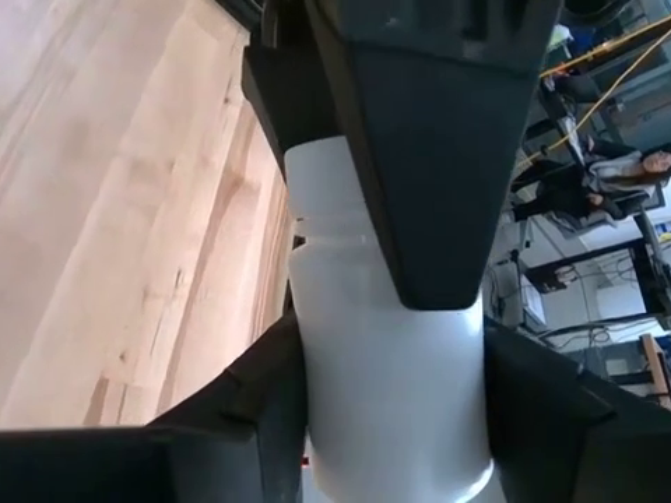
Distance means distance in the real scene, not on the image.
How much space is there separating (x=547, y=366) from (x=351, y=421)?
0.035 m

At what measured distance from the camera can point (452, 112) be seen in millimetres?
62

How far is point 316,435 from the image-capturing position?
0.289 feet

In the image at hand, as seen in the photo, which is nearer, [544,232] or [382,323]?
[382,323]

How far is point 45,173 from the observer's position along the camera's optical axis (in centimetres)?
30.3

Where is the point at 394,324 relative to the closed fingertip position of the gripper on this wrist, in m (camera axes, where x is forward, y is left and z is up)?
(-0.031, 0.005, 0.006)

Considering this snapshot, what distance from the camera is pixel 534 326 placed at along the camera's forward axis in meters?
3.053

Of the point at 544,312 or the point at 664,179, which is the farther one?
the point at 544,312

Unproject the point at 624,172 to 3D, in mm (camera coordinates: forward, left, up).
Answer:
(2801, -1839, 503)

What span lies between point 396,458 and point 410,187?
0.158ft

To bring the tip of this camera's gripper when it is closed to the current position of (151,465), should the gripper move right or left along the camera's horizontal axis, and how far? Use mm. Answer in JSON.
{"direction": "left", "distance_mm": 30}

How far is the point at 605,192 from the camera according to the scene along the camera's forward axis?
9.309 feet

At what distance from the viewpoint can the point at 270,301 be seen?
415 mm

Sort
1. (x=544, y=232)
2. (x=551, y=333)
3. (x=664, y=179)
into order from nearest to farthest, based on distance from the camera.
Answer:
(x=664, y=179), (x=551, y=333), (x=544, y=232)

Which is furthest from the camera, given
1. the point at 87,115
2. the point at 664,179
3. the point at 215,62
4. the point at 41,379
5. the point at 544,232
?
the point at 544,232

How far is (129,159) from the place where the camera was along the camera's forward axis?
35.2 centimetres

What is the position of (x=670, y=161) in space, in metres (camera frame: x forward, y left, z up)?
(2.694, -2.064, 0.556)

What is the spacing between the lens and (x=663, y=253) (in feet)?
8.791

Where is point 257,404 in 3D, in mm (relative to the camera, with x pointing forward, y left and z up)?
(65, 11, -22)

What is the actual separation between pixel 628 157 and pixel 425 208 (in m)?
3.371

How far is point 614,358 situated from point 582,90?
5.232 feet

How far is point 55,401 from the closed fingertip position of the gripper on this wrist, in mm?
249

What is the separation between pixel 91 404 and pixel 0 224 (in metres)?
0.121

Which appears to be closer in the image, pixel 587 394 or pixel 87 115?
pixel 587 394

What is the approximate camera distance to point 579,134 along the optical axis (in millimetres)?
2723

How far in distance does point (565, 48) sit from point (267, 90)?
2.525 metres

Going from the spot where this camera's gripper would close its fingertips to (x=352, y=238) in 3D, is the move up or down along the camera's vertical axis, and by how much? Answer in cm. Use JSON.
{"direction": "up", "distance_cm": 2.1}
